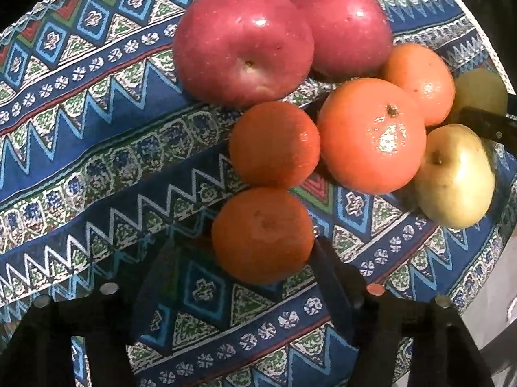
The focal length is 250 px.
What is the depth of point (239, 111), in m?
0.15
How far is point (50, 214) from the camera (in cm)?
11.8
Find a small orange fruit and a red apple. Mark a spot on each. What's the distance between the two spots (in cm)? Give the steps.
Small orange fruit: pixel (263, 234), depth ≈ 9.9 cm
Red apple: pixel (242, 42), depth ≈ 9.7 cm
Difference in the image plane ≈ 8.2 cm
Depth difference = 9.9 − 9.7 = 0.2 cm
Distance = √(difference in the image plane² + depth difference²) = √(8.2² + 0.2²) = 8.2 cm
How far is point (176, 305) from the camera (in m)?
0.12
